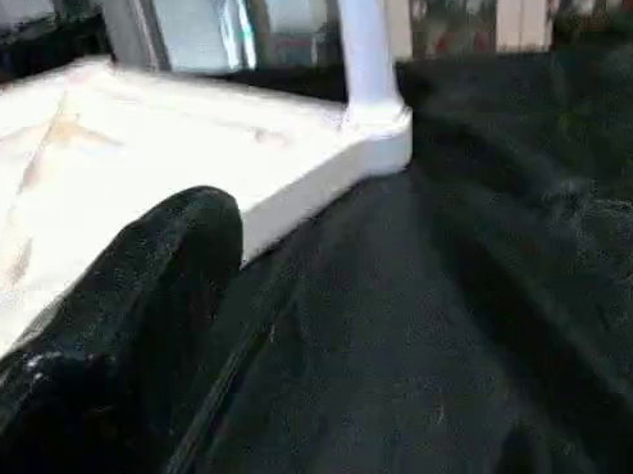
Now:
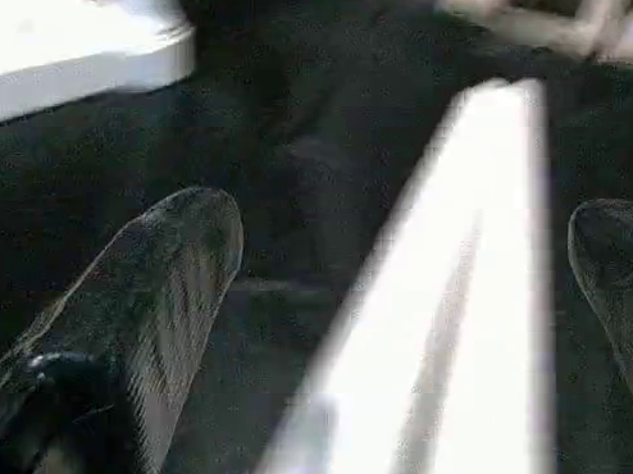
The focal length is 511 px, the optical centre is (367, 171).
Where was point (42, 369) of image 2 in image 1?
on the gripper
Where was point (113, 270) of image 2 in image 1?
on the gripper
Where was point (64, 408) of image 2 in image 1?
on the gripper
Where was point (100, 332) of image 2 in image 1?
on the gripper
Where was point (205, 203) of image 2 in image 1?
on the gripper
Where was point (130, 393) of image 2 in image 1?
on the gripper
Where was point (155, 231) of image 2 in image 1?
on the gripper
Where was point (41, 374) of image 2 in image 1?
on the gripper
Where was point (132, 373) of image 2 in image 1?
on the gripper
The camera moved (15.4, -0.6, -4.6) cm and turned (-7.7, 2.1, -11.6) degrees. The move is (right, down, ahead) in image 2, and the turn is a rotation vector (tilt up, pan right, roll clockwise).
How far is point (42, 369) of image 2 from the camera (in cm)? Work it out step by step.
In image 1: it moves with the camera, so can't triangulate
Estimated depth ≈ 5.7 cm
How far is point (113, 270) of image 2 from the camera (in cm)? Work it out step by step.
In image 1: it moves with the camera, so can't triangulate
Estimated depth ≈ 7.2 cm
